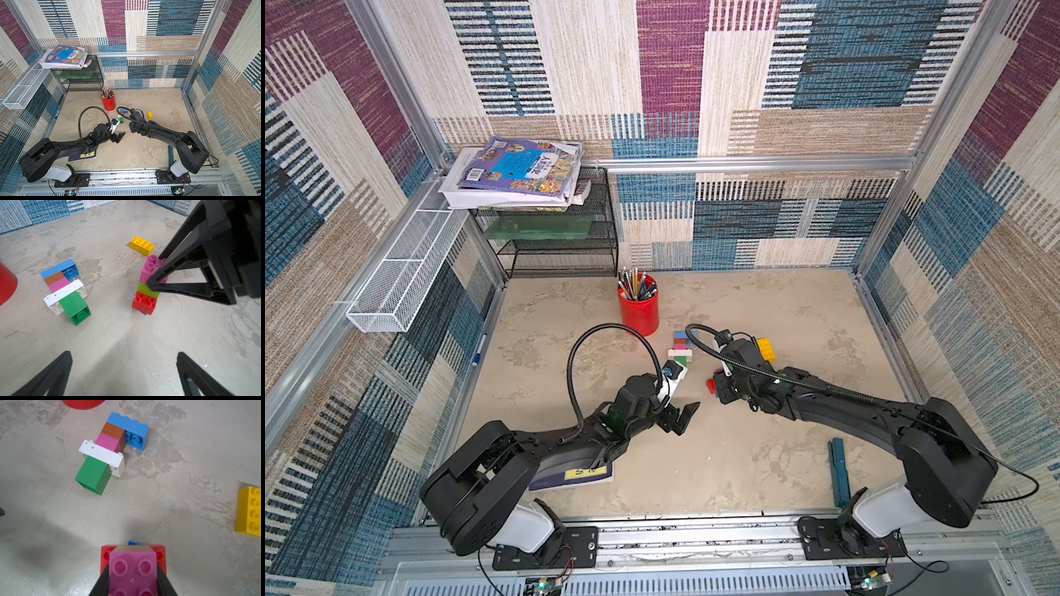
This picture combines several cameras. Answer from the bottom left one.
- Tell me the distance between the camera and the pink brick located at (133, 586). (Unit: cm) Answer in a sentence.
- The range from the camera to the pink brick located at (133, 586) is 7.5 centimeters.
